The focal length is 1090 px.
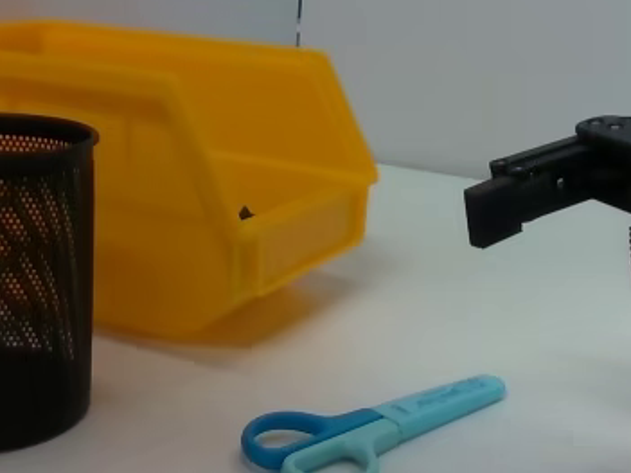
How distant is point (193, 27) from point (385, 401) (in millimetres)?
414

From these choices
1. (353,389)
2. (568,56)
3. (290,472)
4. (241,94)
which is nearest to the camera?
(290,472)

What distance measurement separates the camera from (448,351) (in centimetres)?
50.3

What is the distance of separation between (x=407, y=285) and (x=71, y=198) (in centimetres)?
25.4

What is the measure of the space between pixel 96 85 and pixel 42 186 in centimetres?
9.9

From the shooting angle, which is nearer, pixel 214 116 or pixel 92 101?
pixel 92 101

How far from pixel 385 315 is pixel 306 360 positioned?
0.075m

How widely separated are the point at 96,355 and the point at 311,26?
0.493 meters

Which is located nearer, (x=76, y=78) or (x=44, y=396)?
(x=44, y=396)

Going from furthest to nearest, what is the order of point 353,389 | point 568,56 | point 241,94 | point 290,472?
point 568,56 > point 241,94 > point 353,389 > point 290,472

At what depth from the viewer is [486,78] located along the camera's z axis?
0.851 m

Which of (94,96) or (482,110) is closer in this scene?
(94,96)

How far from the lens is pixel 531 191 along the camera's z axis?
0.333 m

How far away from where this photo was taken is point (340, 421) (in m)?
0.404

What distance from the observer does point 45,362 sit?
1.293 ft

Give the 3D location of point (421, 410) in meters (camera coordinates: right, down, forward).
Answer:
(0.040, 0.066, 0.418)

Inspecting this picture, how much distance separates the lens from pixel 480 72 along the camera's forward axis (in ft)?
2.794

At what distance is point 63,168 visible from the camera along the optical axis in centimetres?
37.5

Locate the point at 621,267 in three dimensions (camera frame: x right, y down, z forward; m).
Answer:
(0.182, 0.018, 0.652)

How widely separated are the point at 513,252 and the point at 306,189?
0.162m

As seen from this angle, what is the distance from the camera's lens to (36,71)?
473 mm

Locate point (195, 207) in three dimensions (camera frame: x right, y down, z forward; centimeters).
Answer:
(-5.0, -1.2, 45.7)

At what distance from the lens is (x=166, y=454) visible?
393 mm
